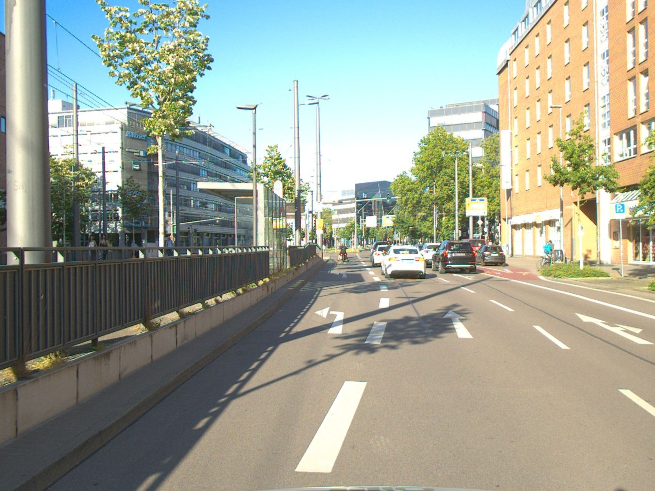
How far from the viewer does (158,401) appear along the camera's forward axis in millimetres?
6351

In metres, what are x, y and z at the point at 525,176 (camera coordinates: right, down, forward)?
(18.89, -6.27, 62.35)

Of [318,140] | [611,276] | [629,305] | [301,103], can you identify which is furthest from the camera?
[318,140]

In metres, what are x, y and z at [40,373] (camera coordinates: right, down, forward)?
(-2.28, 0.97, 5.34)

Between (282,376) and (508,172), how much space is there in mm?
63167

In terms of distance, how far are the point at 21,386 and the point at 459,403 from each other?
3938 mm

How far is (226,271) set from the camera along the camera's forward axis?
12.7m

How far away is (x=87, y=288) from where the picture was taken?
633 centimetres

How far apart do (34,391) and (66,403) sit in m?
0.54

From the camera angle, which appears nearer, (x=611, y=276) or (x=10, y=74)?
(x=10, y=74)

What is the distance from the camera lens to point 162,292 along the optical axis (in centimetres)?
866

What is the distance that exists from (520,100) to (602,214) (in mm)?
22528

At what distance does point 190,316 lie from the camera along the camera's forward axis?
31.8 feet

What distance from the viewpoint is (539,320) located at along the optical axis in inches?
540

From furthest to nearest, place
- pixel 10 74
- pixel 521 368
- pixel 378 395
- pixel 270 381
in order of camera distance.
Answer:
pixel 521 368, pixel 270 381, pixel 378 395, pixel 10 74

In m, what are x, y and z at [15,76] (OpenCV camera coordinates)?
(-2.68, -1.38, 5.76)

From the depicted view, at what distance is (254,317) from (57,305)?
7087mm

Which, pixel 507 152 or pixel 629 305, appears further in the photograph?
pixel 507 152

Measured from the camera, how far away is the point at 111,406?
5.93m

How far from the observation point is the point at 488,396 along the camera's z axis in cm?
681

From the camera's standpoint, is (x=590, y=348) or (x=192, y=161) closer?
(x=590, y=348)

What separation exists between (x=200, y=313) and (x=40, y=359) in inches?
188

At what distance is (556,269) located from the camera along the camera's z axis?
33.0 m
